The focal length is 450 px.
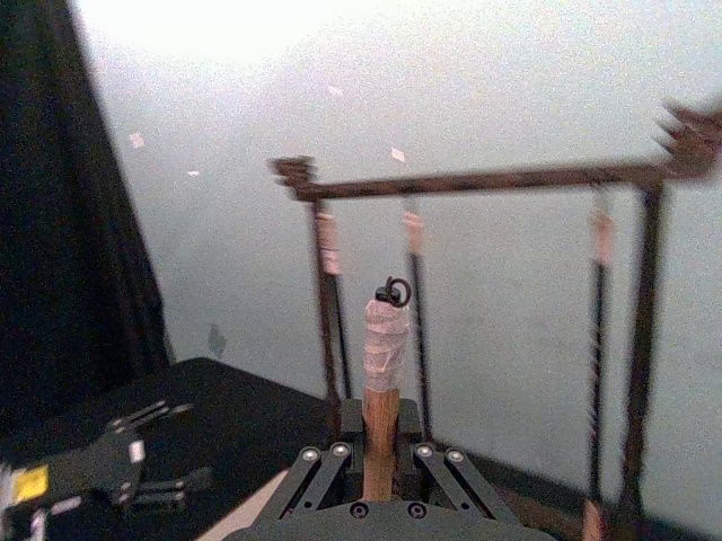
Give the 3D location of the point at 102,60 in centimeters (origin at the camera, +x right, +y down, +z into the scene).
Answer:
(-50.6, -41.6, 86.8)

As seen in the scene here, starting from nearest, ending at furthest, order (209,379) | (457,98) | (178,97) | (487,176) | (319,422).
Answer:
1. (487,176)
2. (457,98)
3. (319,422)
4. (178,97)
5. (209,379)

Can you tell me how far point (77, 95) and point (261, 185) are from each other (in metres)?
0.517

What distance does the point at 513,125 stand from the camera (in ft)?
1.341

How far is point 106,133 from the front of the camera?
2.995 feet

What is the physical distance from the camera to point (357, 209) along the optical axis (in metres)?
0.556

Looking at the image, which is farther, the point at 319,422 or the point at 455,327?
the point at 319,422

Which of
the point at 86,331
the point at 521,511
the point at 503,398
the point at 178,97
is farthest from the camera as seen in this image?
the point at 86,331

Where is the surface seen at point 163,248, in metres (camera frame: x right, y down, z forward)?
(-0.404, -0.046, 0.914)

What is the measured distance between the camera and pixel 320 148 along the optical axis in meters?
0.565

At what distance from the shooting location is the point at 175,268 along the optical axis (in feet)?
2.963

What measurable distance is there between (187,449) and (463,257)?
1.508 ft

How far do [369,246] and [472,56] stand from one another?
0.793 ft

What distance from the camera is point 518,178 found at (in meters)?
0.259

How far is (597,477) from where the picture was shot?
10.44 inches

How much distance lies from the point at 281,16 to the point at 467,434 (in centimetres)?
56.5

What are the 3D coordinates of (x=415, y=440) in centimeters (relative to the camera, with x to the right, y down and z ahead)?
(1.8, 5.4, 14.1)

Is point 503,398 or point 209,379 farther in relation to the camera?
point 209,379

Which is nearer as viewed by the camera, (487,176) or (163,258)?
(487,176)

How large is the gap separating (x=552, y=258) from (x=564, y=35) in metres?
0.192

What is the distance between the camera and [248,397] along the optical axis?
2.399ft

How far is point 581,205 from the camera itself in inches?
15.37

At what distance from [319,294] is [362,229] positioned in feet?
0.593
